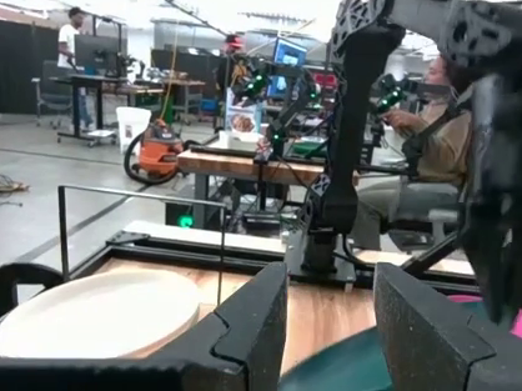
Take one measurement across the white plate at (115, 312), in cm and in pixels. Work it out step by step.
Physical span ≈ 18.1 cm
Opposite edges: (5, 318), (197, 311)
Span in pixels = √((197 − 5)² + (318 − 311)²) = 192 px
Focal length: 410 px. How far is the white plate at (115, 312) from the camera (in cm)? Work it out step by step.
Distance = focal length × physical span / span in pixels = 410 × 18.1 / 192 = 38.7 cm
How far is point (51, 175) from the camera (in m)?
3.798
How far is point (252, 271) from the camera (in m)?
0.722
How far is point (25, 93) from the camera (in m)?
4.975
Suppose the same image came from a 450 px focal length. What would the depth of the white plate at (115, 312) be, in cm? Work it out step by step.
Distance = focal length × physical span / span in pixels = 450 × 18.1 / 192 = 42.4 cm
